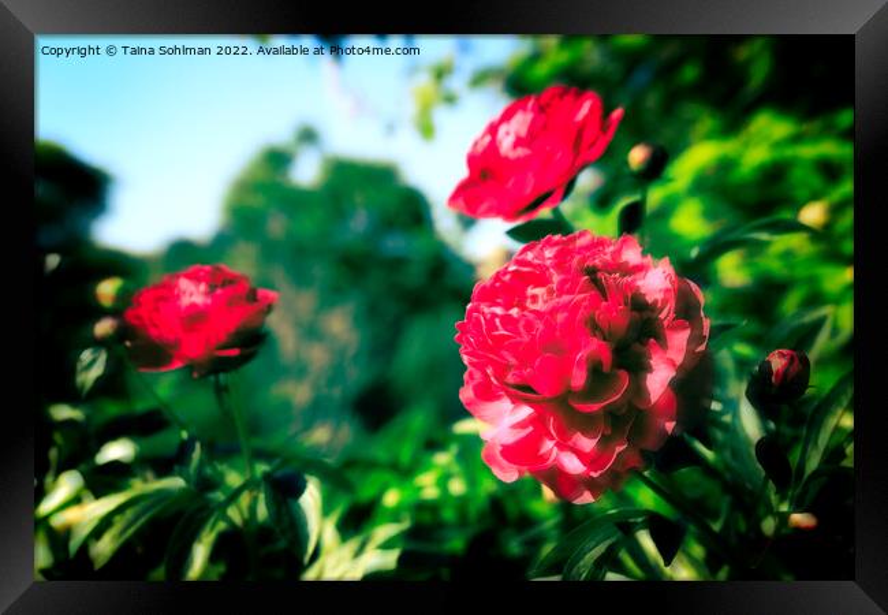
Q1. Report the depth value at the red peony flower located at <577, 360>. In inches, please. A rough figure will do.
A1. approx. 18 inches

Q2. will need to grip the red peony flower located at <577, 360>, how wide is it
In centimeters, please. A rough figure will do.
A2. approx. 14 centimeters

